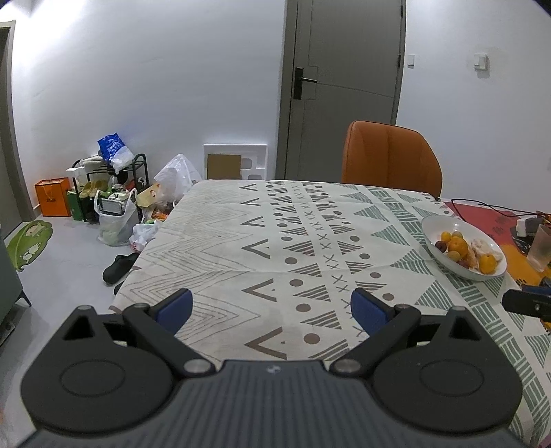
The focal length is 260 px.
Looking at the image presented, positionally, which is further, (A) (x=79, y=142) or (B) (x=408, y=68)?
(A) (x=79, y=142)

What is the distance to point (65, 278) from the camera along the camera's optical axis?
1.203 m

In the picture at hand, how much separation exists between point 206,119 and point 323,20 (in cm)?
109.3

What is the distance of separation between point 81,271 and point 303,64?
6.516 ft

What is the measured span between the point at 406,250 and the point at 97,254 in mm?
1761

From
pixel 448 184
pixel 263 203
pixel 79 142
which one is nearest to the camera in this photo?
pixel 263 203

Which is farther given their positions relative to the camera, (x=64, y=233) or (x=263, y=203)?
(x=64, y=233)

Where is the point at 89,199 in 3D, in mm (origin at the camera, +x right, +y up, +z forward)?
(-1443, 240, 1628)

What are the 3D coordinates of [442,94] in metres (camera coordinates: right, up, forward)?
(0.982, 0.788, 1.088)

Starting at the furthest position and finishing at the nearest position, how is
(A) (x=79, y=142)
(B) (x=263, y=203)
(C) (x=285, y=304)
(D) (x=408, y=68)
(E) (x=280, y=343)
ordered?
(A) (x=79, y=142) > (D) (x=408, y=68) > (B) (x=263, y=203) > (C) (x=285, y=304) > (E) (x=280, y=343)

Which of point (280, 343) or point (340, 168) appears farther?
point (340, 168)

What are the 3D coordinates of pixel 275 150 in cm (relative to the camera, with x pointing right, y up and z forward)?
(1.7, 56.6, 176.9)

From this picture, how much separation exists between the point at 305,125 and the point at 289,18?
807 millimetres

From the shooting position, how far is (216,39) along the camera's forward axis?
133.3 centimetres

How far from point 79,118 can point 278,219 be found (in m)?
2.057

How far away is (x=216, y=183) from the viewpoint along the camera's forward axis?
0.627 meters

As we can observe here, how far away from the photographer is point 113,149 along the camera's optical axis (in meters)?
1.516

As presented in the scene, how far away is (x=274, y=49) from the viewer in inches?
54.90

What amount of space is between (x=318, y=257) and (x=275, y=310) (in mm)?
129

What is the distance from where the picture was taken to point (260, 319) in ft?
0.934

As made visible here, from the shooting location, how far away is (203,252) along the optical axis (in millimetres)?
382

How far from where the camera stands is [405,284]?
0.343 m

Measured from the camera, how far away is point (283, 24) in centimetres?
129.4
